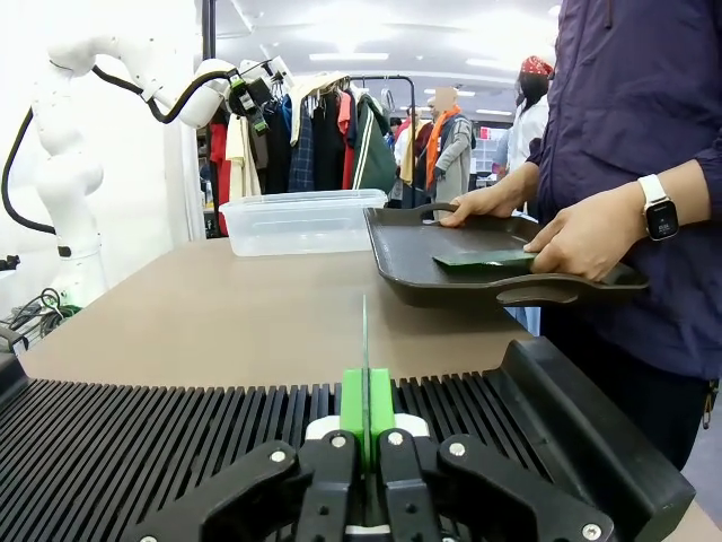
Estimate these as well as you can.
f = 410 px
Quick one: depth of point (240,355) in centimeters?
37.8 cm

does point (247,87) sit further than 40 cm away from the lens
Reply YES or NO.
YES

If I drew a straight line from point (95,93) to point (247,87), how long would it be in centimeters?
151.1 cm

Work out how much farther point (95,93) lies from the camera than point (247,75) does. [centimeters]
80.5 cm

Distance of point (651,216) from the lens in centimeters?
29.5 cm

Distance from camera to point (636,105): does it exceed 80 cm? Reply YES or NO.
NO

